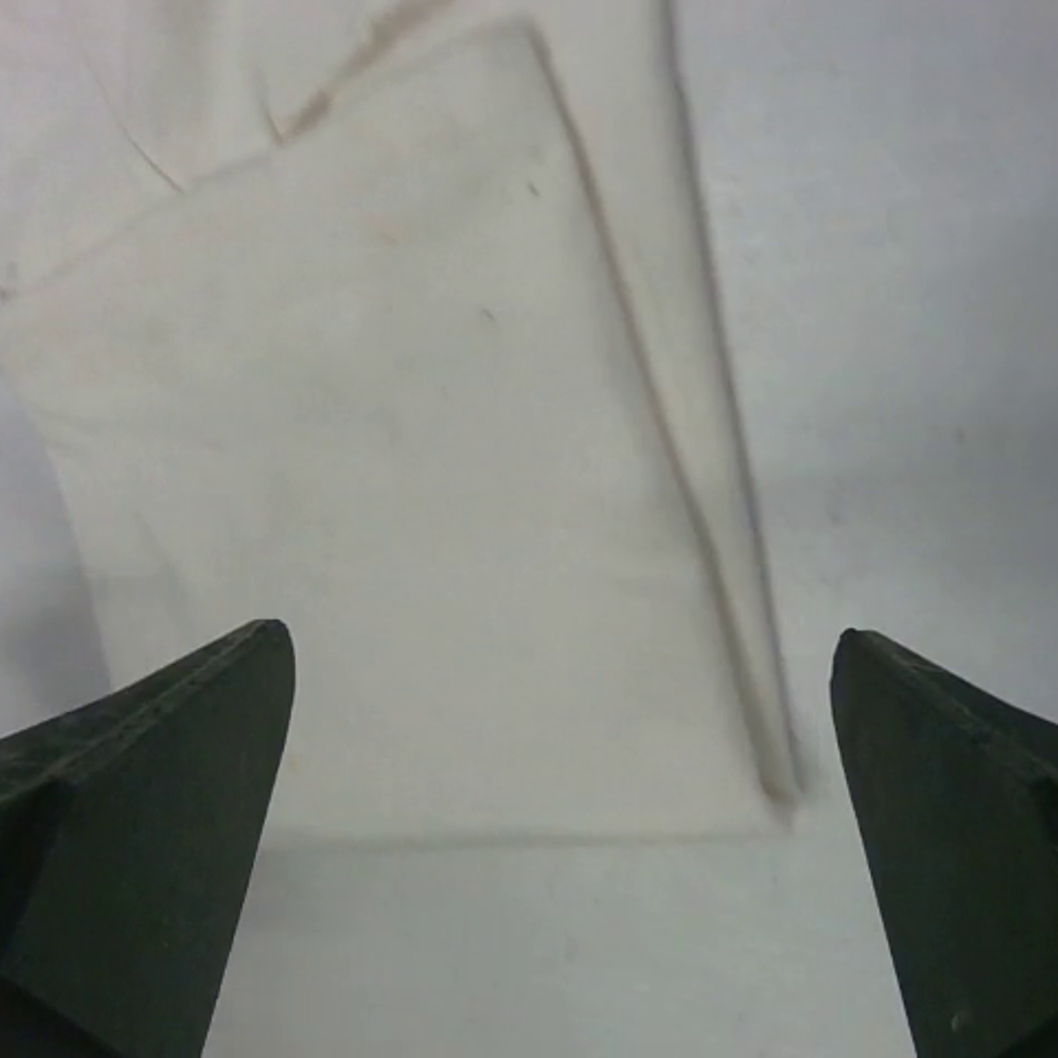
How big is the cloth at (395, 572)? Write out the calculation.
Actual size ≈ 22.0 cm
Endpoints: (254, 161), (486, 837)
Apparent size = sqrt((486 - 254)^2 + (837 - 161)^2) = 715 px
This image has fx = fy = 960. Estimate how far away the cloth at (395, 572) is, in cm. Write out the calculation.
Distance = focal length * actual size / apparent size = 960 * 22.0 / 715 = 29.5 cm
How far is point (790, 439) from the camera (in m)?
0.24
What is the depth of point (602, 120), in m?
0.24
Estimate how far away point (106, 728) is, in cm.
9.7
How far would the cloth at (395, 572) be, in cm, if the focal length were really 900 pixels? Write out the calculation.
Distance = focal length * actual size / apparent size = 900 * 22.0 / 715 = 27.7 cm
